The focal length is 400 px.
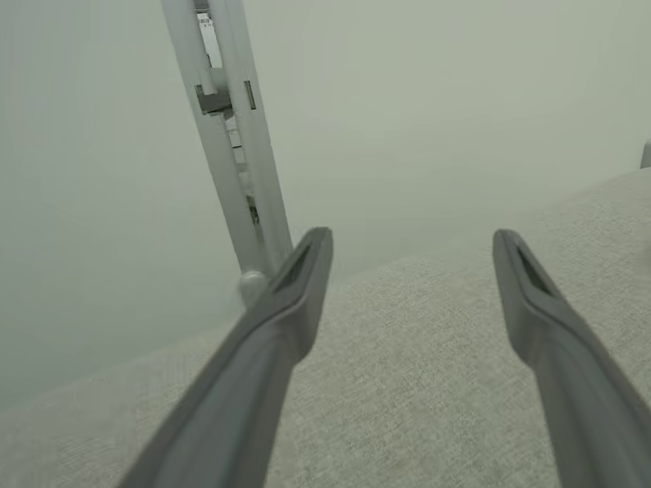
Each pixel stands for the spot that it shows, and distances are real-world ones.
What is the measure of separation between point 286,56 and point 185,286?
33.4cm

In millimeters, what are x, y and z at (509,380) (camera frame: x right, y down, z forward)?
(96, 72, 200)

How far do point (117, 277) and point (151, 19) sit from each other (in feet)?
1.015

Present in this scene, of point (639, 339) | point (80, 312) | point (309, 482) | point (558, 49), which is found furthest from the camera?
point (558, 49)

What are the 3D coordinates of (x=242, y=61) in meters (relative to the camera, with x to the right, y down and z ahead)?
(-0.098, -0.219, 0.488)

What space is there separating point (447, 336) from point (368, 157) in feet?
1.305

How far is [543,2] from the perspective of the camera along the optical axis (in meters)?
0.582

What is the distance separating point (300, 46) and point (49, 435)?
449 mm

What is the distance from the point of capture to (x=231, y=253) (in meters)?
0.593

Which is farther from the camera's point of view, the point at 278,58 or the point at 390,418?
the point at 278,58

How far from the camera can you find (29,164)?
472 millimetres

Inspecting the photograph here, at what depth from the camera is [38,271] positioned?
51.7cm

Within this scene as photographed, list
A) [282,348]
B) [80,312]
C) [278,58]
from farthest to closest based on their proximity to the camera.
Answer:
[80,312]
[278,58]
[282,348]

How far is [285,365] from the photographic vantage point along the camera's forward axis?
8.0cm

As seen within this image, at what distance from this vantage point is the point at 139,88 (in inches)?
18.75

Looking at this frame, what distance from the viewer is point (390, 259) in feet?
2.228

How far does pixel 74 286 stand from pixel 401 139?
0.468m

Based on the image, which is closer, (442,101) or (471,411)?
(471,411)

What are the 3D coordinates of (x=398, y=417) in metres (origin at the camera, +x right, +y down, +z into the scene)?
(0.036, 0.085, 0.197)

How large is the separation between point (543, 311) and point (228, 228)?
533mm

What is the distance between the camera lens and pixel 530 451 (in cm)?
16.6

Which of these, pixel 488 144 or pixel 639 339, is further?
pixel 488 144

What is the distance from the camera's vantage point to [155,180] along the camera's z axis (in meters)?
0.521
